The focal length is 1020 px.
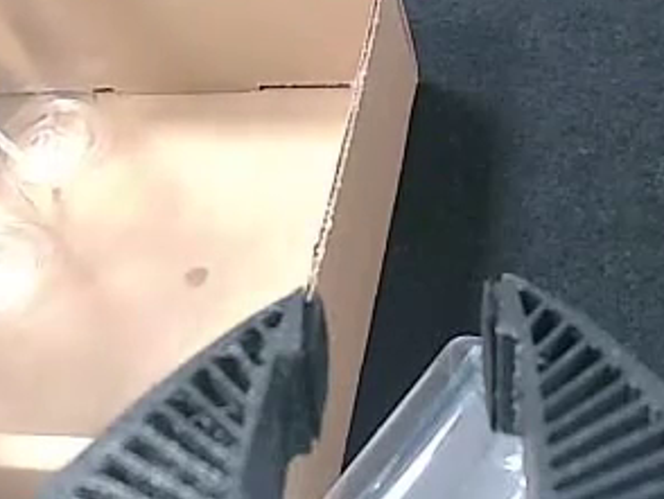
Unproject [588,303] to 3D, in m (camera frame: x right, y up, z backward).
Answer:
(0.061, -0.013, -0.242)

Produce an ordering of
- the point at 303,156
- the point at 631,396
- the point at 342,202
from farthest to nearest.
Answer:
the point at 303,156 → the point at 342,202 → the point at 631,396

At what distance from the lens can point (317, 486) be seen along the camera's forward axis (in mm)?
218

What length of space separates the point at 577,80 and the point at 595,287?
70 millimetres

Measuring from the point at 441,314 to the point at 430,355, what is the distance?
0.01 meters

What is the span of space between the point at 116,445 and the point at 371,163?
0.508 ft

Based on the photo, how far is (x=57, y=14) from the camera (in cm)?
30.7

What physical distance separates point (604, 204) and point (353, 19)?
8.7cm

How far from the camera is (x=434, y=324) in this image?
25.1 centimetres

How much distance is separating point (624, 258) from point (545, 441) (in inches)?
6.02

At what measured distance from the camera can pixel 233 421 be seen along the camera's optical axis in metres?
0.11

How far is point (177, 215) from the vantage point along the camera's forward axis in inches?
11.52

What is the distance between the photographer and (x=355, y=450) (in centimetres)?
23.7

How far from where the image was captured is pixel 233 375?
11.9 centimetres

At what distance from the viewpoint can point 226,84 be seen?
1.038 feet

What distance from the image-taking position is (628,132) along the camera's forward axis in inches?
10.54

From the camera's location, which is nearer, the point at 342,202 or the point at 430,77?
the point at 342,202

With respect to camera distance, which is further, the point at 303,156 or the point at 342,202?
the point at 303,156

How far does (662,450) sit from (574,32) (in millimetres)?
215

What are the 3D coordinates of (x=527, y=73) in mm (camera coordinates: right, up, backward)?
(56, 51, -290)

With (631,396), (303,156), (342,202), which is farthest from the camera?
(303,156)

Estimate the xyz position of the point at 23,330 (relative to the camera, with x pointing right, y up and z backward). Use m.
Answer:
(-0.082, -0.021, -0.284)

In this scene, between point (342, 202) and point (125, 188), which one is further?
point (125, 188)
